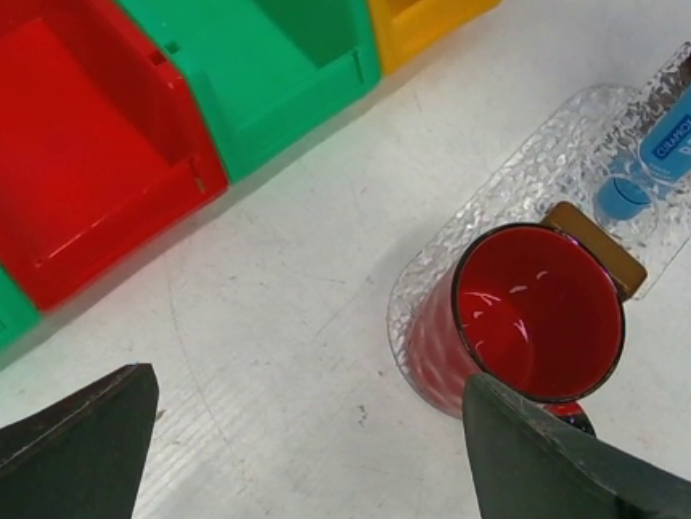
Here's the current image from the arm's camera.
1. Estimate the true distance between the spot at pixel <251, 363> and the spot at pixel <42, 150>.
17.3 centimeters
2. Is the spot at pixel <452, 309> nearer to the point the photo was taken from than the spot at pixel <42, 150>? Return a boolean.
True
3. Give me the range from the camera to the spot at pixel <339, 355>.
36.1 centimeters
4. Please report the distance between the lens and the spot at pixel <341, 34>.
38.7 centimeters
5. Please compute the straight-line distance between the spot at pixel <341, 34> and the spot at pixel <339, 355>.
19.0 centimeters
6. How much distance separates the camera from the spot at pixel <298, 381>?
35.0 centimeters
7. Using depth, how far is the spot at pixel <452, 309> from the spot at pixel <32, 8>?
30.4 centimeters
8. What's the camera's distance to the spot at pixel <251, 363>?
34.9 centimeters
